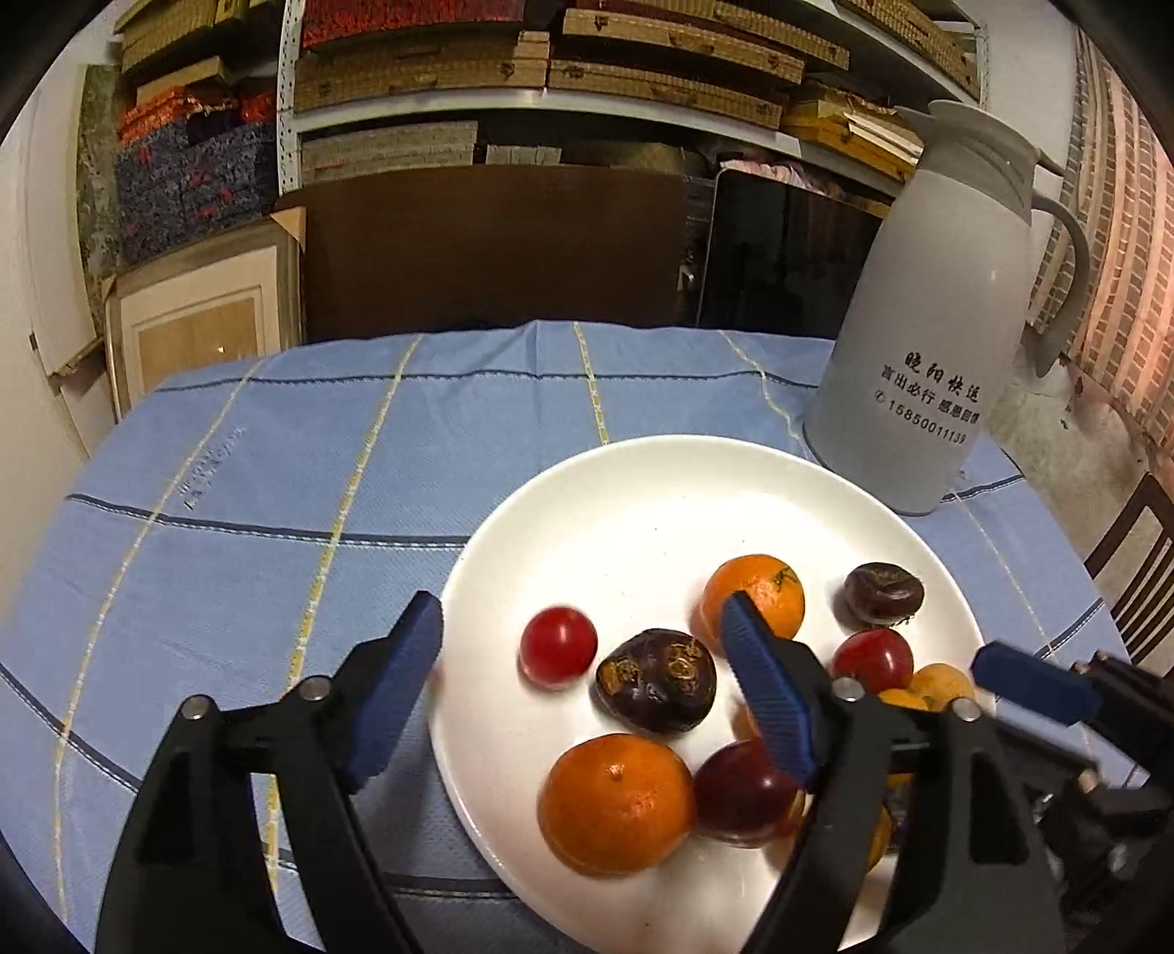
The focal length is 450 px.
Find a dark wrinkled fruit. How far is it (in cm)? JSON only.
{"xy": [656, 678], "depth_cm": 14.7}
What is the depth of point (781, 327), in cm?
100.2
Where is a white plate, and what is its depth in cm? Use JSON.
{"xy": [660, 483], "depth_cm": 24.1}
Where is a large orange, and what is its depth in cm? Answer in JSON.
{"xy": [616, 803], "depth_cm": 10.0}
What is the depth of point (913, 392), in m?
0.228
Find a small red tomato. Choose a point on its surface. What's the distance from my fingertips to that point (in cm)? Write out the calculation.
Where the fingertips would meet: at (579, 601), depth ≈ 13.1 cm
Small red tomato: at (557, 646), depth ≈ 15.2 cm
Ahead = object depth - fingertip depth = 15.2 - 13.1 = 2.1 cm
Right of the fingertips ≈ -0.8 cm
Down from the fingertips ≈ 2.3 cm
Total distance = √(ahead² + right² + down²) = √(2.1² + (-0.8)² + 2.3²) = 3.2 cm
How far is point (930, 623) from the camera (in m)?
0.179
